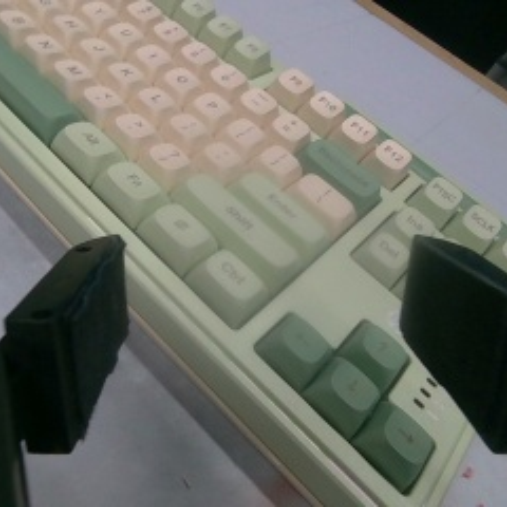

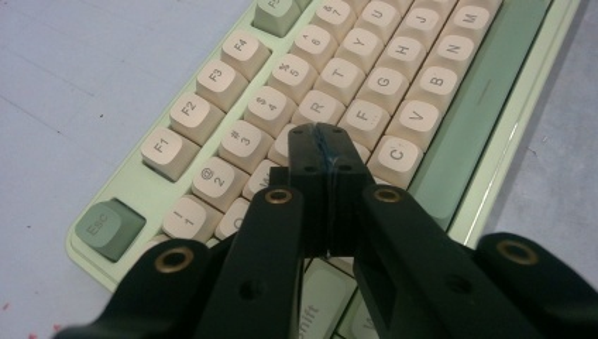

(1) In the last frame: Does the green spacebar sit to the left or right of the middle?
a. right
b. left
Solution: a.
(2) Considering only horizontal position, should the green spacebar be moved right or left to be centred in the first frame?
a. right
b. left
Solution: a.
